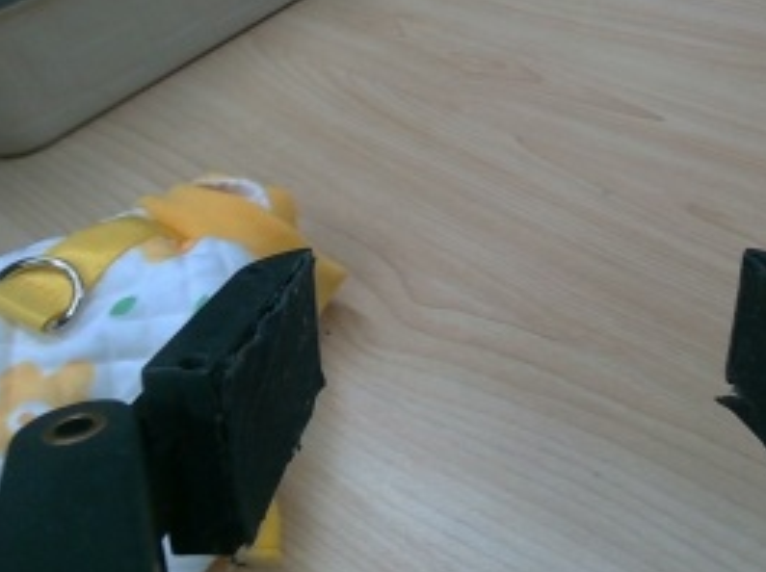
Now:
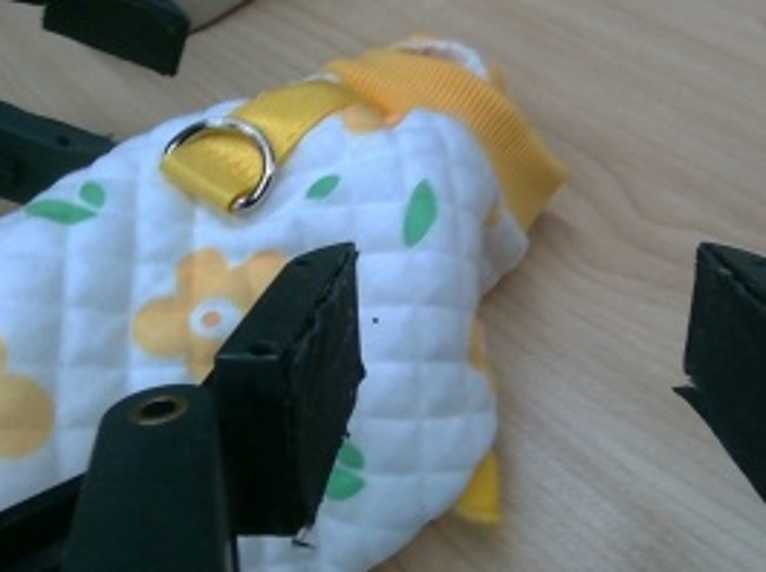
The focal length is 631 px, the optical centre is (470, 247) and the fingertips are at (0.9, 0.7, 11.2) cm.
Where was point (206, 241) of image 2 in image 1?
[24, 356]
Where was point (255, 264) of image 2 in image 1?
[67, 371]
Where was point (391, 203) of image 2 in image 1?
[180, 315]
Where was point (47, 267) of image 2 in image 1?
out of view
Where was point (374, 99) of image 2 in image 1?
[175, 228]
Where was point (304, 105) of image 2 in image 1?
[111, 240]
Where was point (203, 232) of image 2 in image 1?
[21, 349]
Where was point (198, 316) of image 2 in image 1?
[14, 417]
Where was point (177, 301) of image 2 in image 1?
out of view
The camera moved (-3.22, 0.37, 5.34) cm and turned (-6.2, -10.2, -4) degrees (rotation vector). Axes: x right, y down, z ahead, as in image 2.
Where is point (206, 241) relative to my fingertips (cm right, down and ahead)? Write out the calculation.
In image 1: (24, 356)
Lens distortion: small, but the point shifts too little to triangulate reliably
Depth ≈ 12.9 cm
Right of the camera = (x − centre x) × depth / focal length = (206 − 470) × 12.9 / 631 = -5.4 cm
Down from the camera = (y − centre y) × depth / focal length = (241 − 247) × 12.9 / 631 = -0.1 cm
Offset = (right, down, depth) − fingertips = (-5.4, -0.1, 12.9) − (0.9, 0.7, 11.2) = (-6.3, -0.8, 1.7) cm
Between the fingers? no
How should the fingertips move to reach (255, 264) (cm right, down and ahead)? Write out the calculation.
In image 1: (67, 371)
Lens distortion: too large to triangulate
Depth ≈ 12.7 cm
Right of the camera = (x − centre x) × depth / focal length = (255 − 470) × 12.7 / 631 = -4.3 cm
Down from the camera = (y − centre y) × depth / focal length = (264 − 247) × 12.7 / 631 = 0.3 cm
Offset = (right, down, depth) − fingertips = (-4.3, 0.3, 12.7) − (0.9, 0.7, 11.2) = (-5.2, -0.4, 1.5) cm
Between the fingers? no
